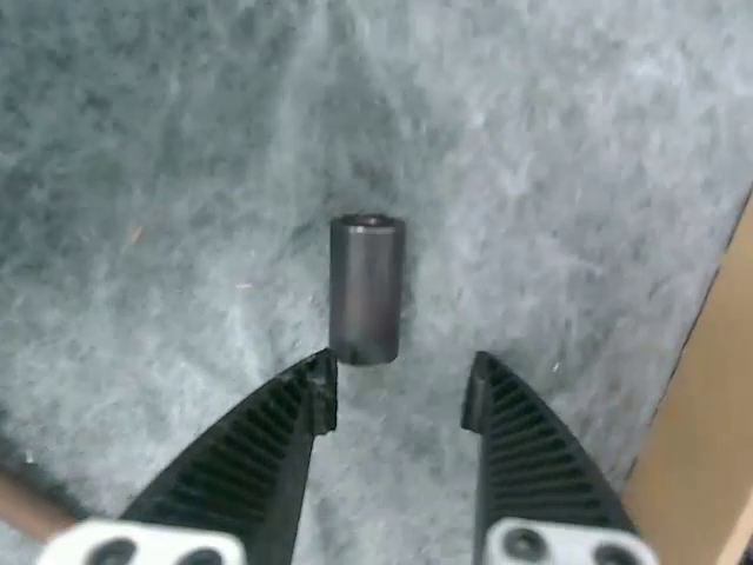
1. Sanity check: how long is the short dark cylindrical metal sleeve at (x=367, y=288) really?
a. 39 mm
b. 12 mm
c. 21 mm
a.
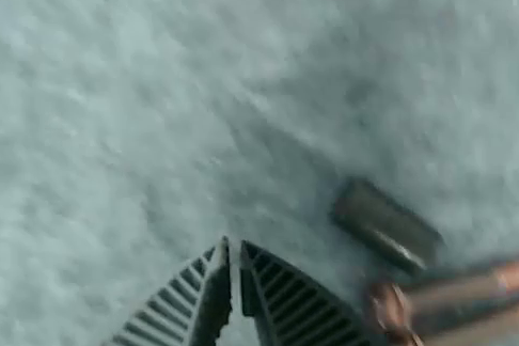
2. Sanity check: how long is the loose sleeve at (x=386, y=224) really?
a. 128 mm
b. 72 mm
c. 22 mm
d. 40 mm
d.
